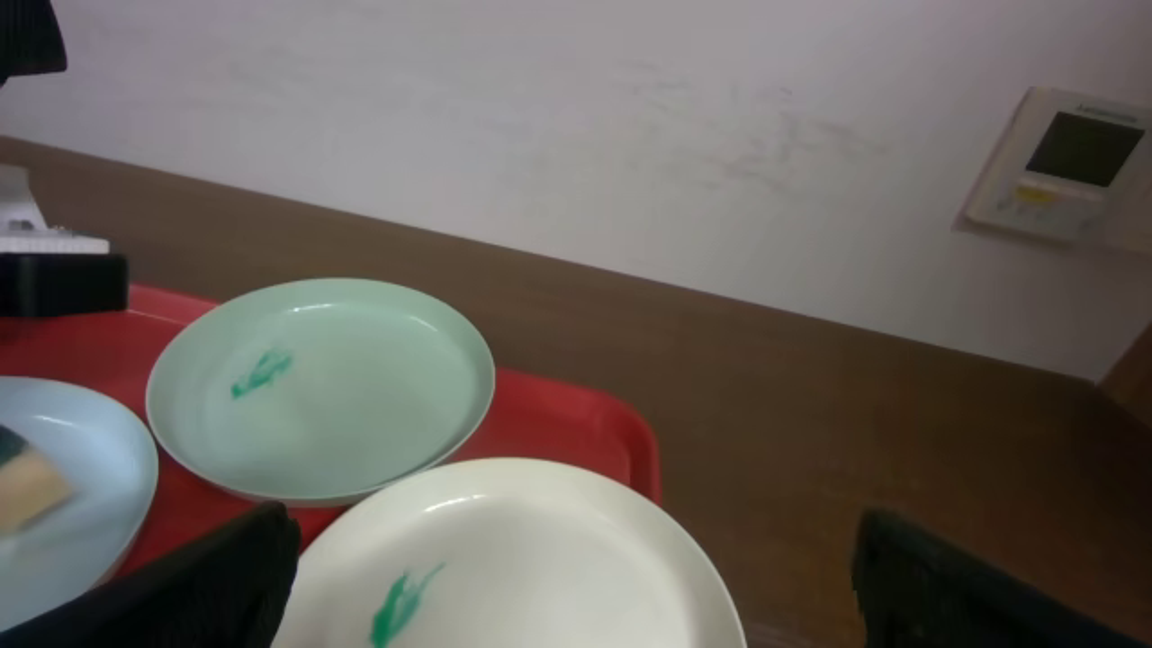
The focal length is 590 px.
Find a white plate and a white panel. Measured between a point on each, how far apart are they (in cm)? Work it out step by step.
White plate: pixel (524, 558), depth ~ 27.9 cm
White panel: pixel (1062, 164), depth ~ 53.6 cm
Gap across the image ~ 54.4 cm
Depth gap = 53.6 - 27.9 = 25.7 cm
Straight-line distance = sqrt(gap across the image**2 + depth gap**2) = sqrt(54.4**2 + 25.7**2) = 60.2 cm
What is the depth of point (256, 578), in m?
0.08
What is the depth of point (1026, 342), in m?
0.64
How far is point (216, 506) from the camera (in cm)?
28.0
